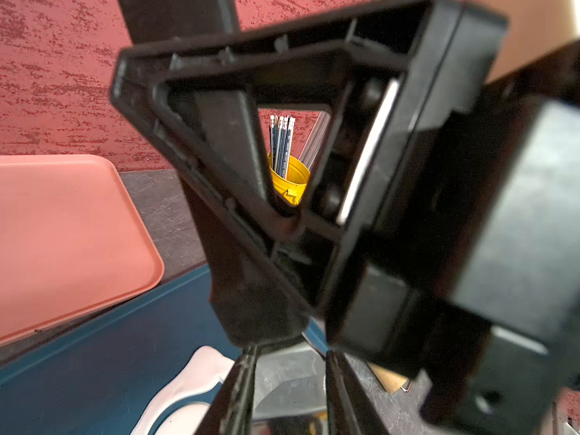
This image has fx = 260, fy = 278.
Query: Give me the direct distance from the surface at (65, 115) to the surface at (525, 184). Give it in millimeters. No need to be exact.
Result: 516 mm
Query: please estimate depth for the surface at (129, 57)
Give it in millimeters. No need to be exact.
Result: 68 mm
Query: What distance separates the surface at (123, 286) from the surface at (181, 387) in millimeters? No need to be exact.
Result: 137 mm
